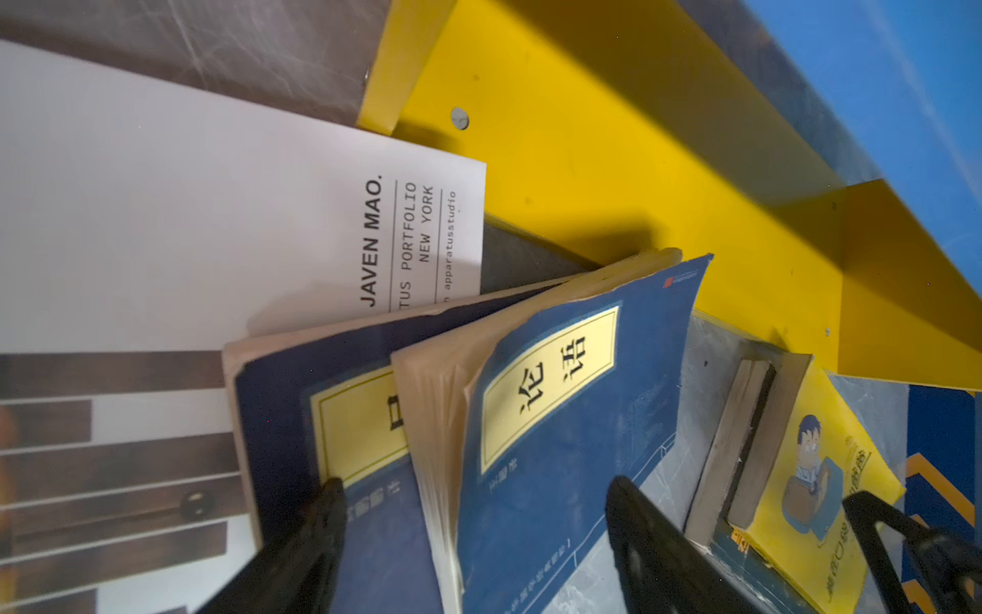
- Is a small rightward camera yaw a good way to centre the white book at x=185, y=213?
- no
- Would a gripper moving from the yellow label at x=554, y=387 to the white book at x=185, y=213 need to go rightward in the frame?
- no
